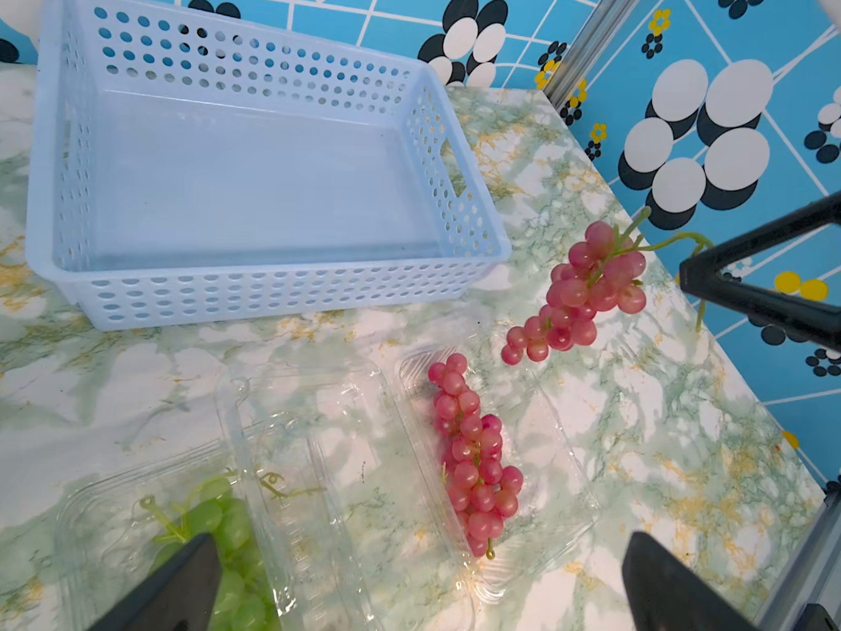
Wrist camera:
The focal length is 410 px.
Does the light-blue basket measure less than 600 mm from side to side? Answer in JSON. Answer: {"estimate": true}
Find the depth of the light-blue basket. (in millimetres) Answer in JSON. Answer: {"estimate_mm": 410}
